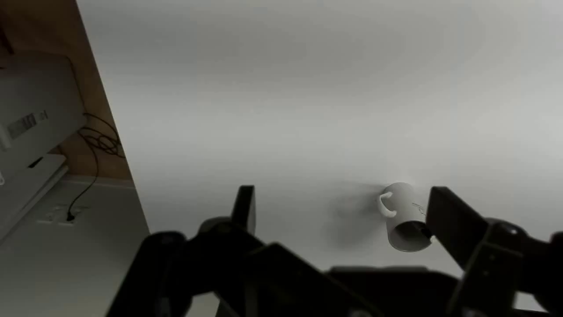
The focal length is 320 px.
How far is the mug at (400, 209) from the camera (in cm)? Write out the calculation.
Actual size: about 14.4 cm
Opposite edges: (392, 184), (415, 251)
Size in pixels = sqrt((415 - 392)^2 + (251 - 184)^2) = 71 px
Depth = focal length * actual size / size in pixels = 320 * 14.4 / 71 = 64.9 cm
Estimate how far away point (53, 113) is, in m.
1.385
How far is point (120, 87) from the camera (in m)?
0.655
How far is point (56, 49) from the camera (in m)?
1.408
